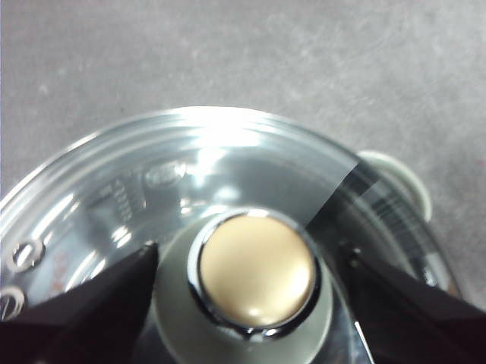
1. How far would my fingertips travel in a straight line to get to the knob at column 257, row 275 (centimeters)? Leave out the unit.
1.9
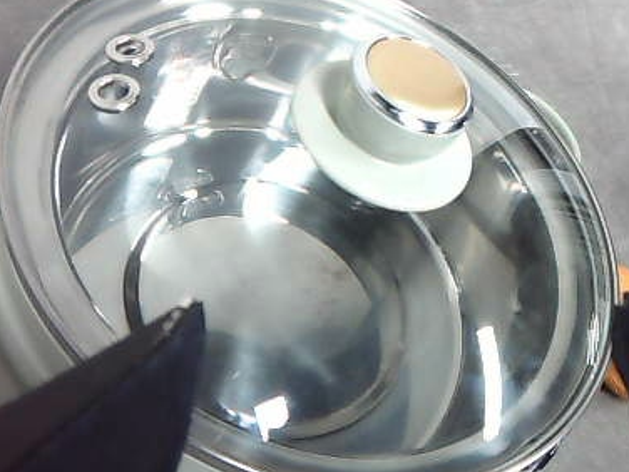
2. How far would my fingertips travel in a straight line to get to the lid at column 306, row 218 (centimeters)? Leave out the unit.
25.6
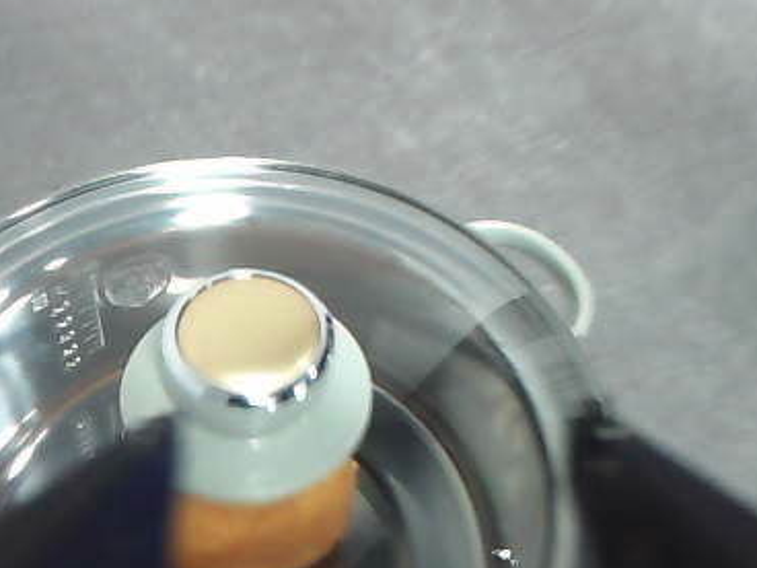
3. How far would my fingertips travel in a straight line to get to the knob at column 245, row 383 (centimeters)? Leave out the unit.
10.9
